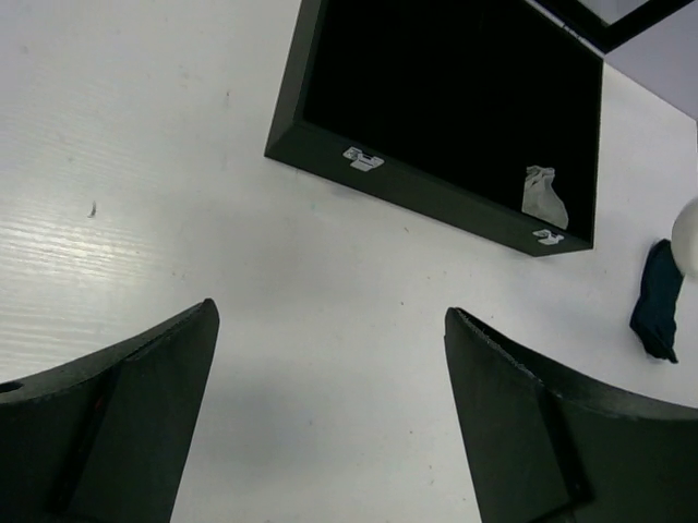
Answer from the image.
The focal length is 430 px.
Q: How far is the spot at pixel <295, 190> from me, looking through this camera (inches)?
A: 15.2 inches from the camera.
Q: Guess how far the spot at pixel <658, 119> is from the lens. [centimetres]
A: Close to 70.1 centimetres.
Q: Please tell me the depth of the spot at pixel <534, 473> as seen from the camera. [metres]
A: 0.077 metres or so.
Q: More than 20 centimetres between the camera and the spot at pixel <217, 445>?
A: Yep
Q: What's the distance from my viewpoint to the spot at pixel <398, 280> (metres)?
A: Roughly 0.428 metres from the viewpoint.
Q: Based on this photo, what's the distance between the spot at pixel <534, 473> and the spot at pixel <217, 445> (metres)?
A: Approximately 0.308 metres.
